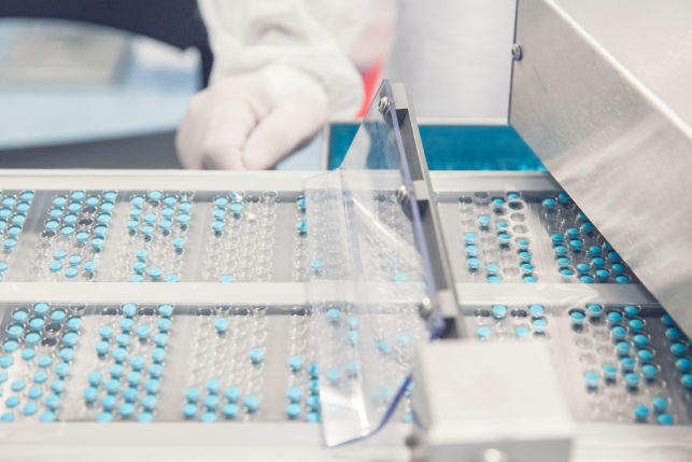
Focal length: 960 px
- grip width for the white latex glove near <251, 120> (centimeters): 8.0
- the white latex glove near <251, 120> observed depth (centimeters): 78.8
